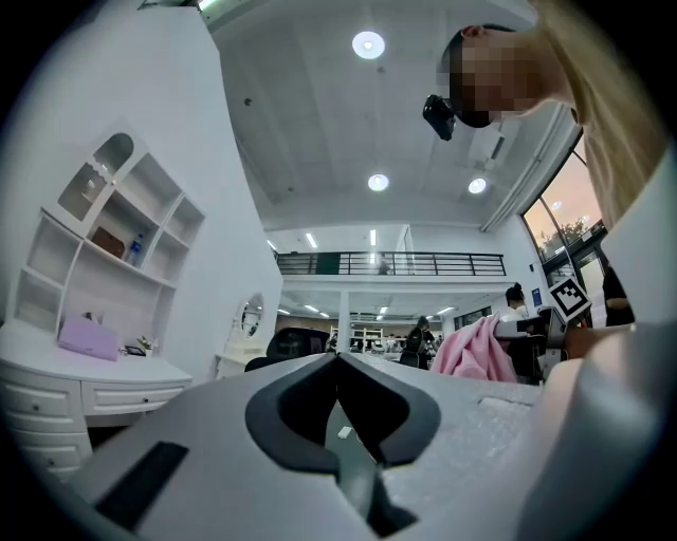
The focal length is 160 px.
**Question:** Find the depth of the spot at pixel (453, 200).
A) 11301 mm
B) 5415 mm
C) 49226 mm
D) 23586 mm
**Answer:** B

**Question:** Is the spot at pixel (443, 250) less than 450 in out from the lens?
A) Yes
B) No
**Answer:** A

